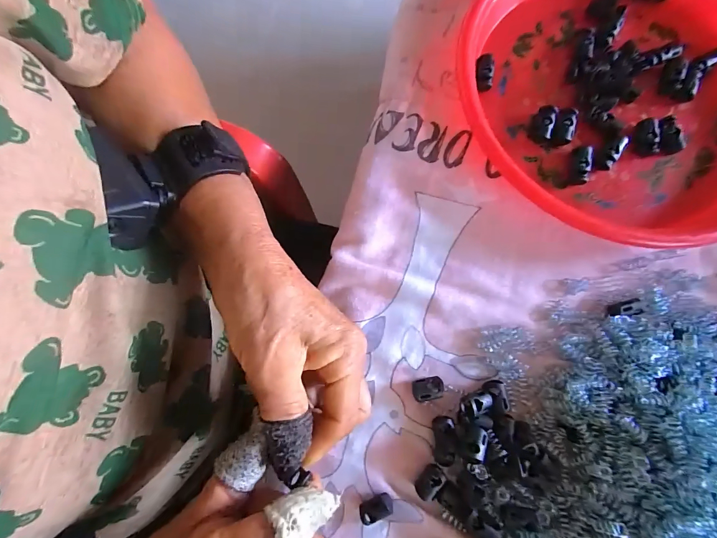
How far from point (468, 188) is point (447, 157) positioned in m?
0.030

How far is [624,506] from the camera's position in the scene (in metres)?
0.198

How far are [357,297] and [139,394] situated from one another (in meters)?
0.141

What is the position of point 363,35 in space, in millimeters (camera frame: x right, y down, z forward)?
(21, -1067, 1604)

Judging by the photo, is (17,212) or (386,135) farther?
(386,135)

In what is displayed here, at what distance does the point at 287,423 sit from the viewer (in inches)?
6.88

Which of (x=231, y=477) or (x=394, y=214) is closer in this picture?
(x=231, y=477)

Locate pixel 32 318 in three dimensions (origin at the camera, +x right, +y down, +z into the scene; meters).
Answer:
(-0.127, 0.019, 0.136)

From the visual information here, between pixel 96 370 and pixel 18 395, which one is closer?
pixel 18 395

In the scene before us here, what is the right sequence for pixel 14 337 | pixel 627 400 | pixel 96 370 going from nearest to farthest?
pixel 14 337, pixel 96 370, pixel 627 400

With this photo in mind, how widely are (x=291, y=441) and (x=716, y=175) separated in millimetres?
356

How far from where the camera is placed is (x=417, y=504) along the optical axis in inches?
8.66

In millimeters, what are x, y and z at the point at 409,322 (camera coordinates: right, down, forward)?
(36, 37, 246)

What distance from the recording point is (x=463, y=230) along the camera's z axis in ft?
0.849

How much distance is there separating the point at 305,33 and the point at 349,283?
68.94 inches

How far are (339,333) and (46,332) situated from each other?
124 millimetres

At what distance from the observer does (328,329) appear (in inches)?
7.22

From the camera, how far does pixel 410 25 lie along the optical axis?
0.287 metres

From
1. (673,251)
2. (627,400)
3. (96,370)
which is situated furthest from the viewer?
(673,251)

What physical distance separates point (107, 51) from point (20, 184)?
104 mm

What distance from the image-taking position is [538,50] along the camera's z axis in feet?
0.935

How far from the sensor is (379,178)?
0.259m

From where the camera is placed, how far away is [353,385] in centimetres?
18.8
